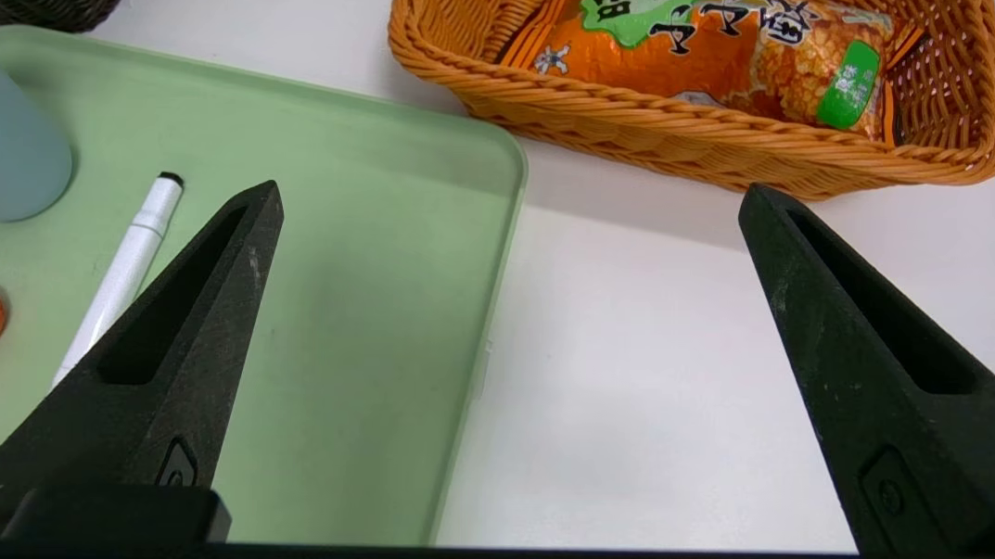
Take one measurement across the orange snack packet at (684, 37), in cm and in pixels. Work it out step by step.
Physical size ≈ 19.6 cm
Edges: (540, 8), (887, 80)
Apparent size = √((887 - 540)² + (80 - 8)²) = 354 px
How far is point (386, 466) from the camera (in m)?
0.284
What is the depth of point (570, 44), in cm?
33.7
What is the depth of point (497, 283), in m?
0.322
